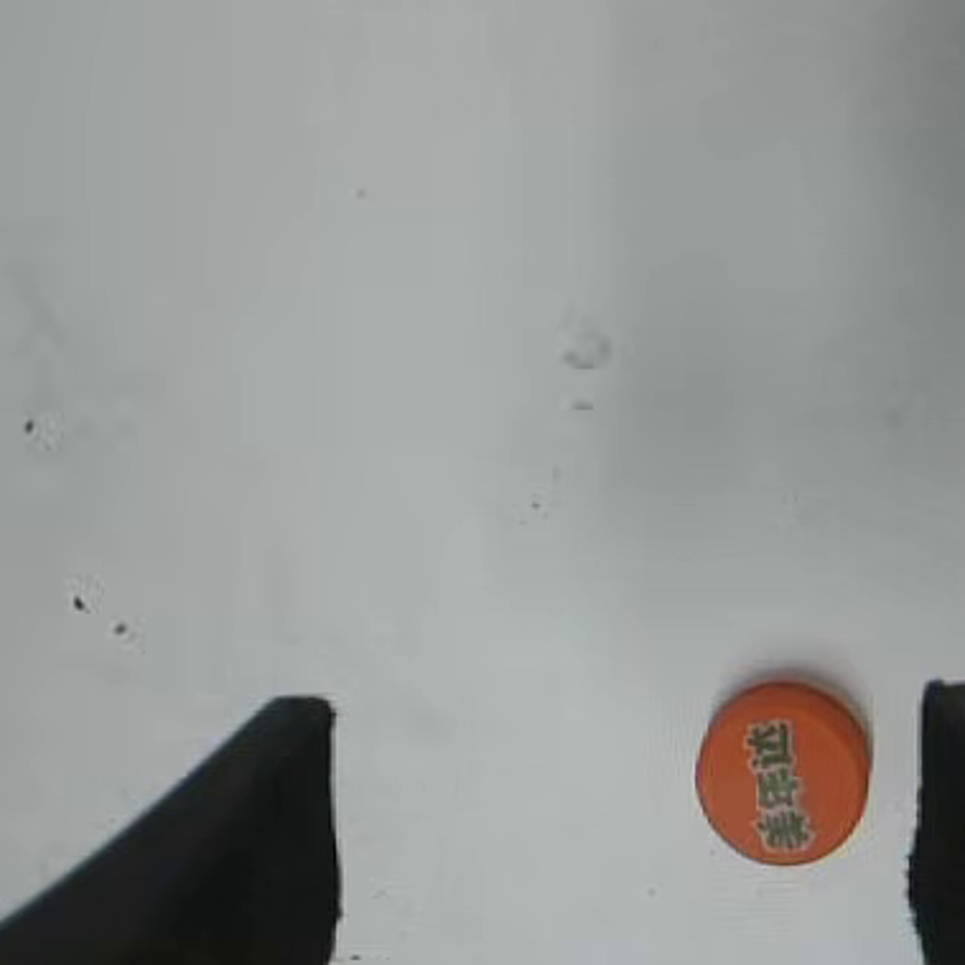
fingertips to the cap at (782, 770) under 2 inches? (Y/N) N
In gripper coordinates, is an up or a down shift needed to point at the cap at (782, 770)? down
